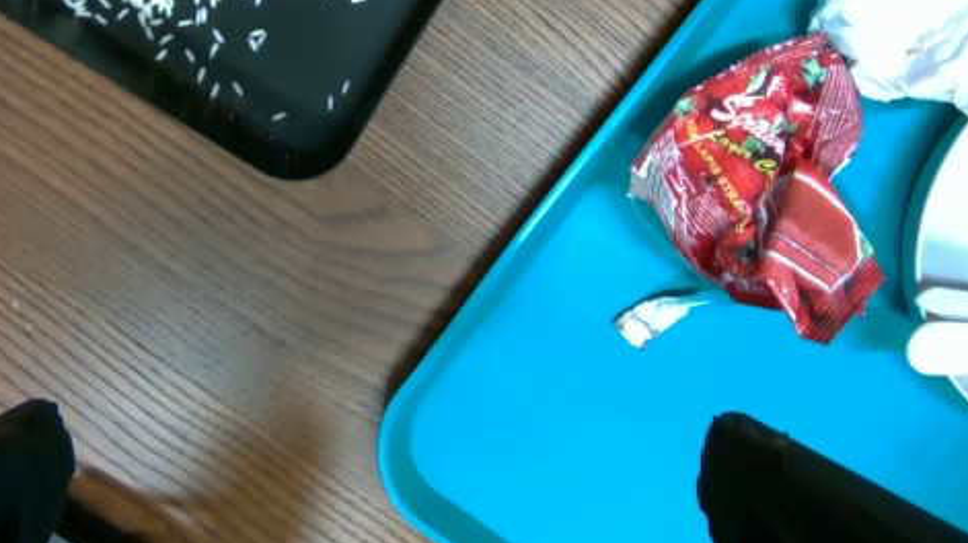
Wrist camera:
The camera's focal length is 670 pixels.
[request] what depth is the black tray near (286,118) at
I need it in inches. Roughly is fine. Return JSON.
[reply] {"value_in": 11}
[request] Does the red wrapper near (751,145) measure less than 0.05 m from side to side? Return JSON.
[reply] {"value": false}
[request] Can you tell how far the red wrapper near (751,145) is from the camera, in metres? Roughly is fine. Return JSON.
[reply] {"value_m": 0.27}
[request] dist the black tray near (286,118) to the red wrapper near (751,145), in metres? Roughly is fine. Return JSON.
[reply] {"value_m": 0.19}
